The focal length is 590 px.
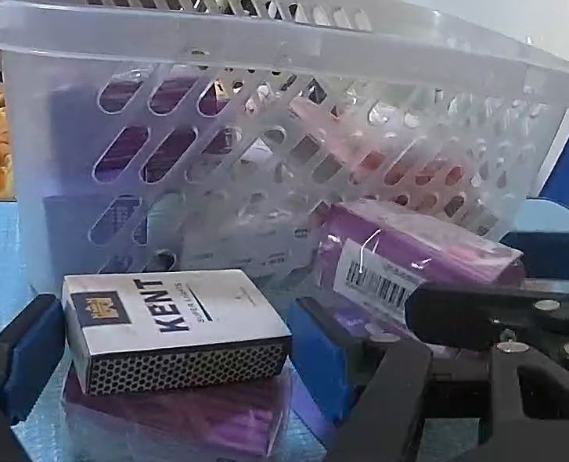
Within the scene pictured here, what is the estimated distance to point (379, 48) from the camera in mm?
191

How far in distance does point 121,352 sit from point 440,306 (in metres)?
0.087

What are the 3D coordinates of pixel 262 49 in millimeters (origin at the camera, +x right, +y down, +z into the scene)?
(-6, -56, 177)

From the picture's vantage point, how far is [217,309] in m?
0.139

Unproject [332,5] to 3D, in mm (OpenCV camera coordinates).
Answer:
(35, -148, 367)

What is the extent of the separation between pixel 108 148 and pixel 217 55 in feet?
0.164

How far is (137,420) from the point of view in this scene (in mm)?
121

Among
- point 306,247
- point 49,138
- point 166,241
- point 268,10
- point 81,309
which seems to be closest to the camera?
point 81,309

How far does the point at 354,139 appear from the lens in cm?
22.0

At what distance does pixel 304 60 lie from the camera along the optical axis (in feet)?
0.599

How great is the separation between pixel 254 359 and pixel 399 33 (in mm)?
312

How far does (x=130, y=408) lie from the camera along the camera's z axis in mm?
123

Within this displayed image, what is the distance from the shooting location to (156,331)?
0.128 meters

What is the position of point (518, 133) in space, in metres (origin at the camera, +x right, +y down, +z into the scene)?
(0.109, -0.042, 0.251)

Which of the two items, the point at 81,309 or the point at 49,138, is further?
the point at 49,138

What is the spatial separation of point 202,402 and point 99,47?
0.105 m

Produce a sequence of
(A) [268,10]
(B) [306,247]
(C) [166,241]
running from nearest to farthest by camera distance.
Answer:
(C) [166,241] → (B) [306,247] → (A) [268,10]

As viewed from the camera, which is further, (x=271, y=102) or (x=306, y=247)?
(x=306, y=247)

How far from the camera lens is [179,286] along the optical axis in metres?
0.143

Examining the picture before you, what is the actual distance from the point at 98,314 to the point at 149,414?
0.026 meters

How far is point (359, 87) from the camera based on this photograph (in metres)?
0.204

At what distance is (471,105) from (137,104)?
13.4cm

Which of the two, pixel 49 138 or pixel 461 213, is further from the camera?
pixel 461 213
